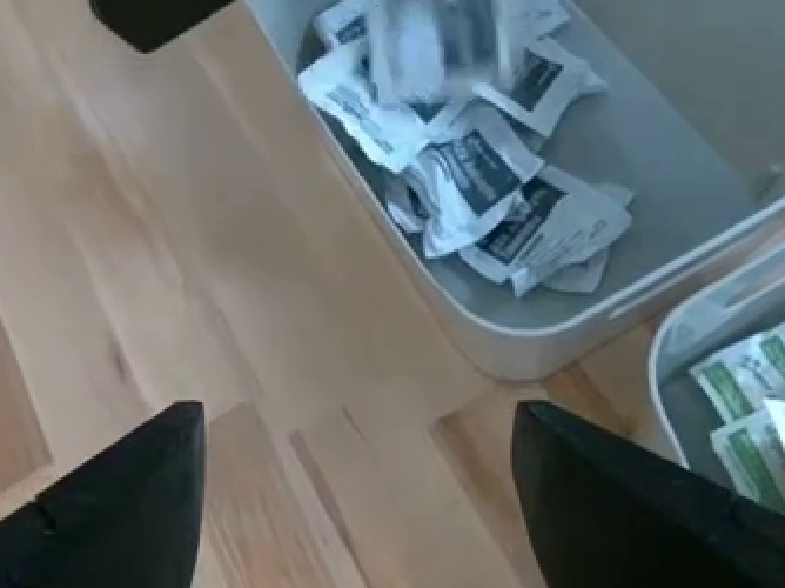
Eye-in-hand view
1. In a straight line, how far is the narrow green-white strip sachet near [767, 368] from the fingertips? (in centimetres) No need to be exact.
18 cm
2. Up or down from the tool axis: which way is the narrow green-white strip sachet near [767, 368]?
down
